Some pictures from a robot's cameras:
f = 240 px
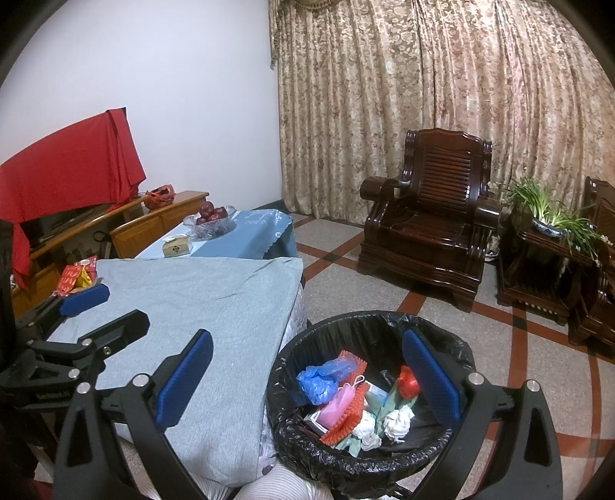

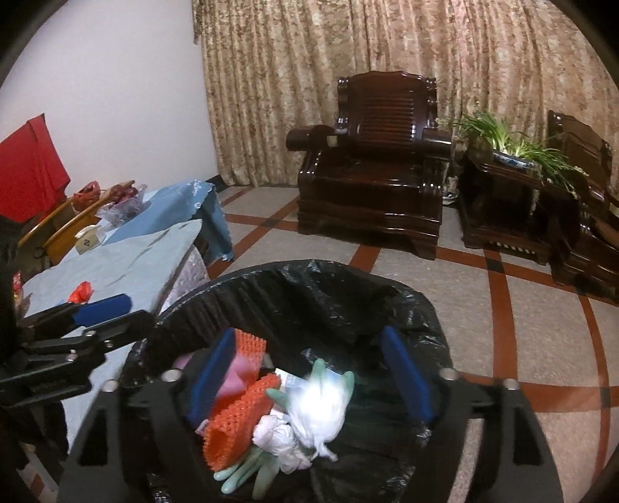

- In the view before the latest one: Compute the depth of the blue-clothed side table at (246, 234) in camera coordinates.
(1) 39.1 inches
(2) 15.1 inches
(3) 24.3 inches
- 1
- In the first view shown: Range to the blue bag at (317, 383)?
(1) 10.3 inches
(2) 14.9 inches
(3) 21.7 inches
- 2
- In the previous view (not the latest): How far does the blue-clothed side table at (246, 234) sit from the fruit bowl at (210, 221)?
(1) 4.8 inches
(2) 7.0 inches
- 2
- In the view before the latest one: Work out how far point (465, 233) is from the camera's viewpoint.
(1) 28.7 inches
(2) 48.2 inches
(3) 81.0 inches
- 2
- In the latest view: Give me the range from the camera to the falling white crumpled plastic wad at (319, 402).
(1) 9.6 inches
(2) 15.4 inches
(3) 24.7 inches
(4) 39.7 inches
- 1
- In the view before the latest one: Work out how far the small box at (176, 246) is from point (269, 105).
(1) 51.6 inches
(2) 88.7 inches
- 2
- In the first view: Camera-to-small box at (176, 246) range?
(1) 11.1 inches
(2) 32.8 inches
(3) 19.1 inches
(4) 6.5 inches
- 2
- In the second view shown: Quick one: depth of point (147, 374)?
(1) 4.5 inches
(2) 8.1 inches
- 2
